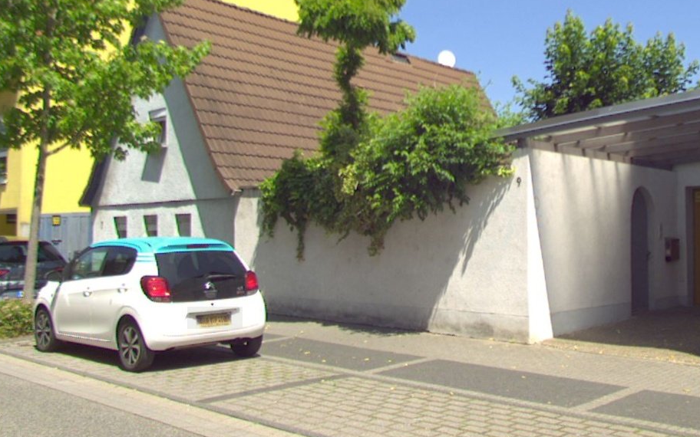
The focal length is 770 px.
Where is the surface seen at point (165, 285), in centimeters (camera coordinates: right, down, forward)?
(-201, 72, 880)

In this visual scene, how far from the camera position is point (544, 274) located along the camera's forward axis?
10.2 meters

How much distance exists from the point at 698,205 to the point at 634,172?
2225 millimetres

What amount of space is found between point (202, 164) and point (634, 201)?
8.63 m

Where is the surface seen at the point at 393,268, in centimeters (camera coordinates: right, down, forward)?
(69, 76, 1187)

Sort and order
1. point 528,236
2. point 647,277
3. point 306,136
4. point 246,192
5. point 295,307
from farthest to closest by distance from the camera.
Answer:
point 306,136, point 246,192, point 295,307, point 647,277, point 528,236

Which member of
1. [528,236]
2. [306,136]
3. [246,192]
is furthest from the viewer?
[306,136]

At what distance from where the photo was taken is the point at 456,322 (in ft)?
35.8

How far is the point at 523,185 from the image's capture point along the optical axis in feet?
33.0

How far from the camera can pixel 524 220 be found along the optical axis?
1005 centimetres

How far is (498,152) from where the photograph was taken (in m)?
10.5

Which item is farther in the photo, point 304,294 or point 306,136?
point 306,136

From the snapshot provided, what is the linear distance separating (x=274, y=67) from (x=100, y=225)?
5.64 m

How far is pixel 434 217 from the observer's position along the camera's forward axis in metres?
11.2

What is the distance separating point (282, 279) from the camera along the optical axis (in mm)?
13942

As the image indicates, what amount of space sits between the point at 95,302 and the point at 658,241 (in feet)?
29.1

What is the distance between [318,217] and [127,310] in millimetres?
4410

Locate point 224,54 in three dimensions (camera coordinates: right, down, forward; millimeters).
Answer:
(-2734, -3557, 17487)

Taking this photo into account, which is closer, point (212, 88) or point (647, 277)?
point (647, 277)

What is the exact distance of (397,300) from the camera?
465 inches

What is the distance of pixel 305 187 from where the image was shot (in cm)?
1278

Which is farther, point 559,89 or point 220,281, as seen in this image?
point 559,89

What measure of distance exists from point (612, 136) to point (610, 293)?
93.5 inches
